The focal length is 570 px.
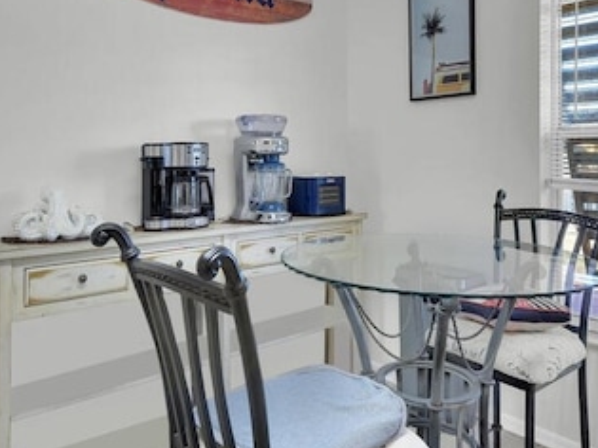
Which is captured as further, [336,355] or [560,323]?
[336,355]

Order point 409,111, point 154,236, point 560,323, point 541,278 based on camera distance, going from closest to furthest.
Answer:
point 541,278 < point 560,323 < point 154,236 < point 409,111

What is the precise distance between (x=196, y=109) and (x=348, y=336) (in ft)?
4.88

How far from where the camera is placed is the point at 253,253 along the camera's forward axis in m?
2.61

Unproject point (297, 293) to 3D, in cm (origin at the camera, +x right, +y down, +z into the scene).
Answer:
(0, 34, 297)

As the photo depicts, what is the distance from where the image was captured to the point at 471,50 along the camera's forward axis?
264 centimetres

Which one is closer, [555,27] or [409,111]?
[555,27]

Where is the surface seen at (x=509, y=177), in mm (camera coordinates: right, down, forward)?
(978, -222, 2560)

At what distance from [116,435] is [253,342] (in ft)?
5.26

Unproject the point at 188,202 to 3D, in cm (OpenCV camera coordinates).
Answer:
(-48, -11, 254)

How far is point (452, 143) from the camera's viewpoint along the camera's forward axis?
9.18 ft

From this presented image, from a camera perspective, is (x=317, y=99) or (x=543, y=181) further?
(x=317, y=99)

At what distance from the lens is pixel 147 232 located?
2415mm

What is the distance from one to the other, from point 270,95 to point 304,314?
117 centimetres

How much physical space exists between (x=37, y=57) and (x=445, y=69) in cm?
187

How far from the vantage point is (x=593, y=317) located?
7.60 ft

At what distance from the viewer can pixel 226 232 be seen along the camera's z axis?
250 centimetres

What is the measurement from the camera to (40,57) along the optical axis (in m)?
2.28

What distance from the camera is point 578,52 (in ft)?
7.47

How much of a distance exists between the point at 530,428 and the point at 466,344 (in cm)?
32

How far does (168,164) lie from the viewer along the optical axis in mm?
2461

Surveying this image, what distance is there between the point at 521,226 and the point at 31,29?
2227mm

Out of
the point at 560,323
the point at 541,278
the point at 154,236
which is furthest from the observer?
the point at 154,236
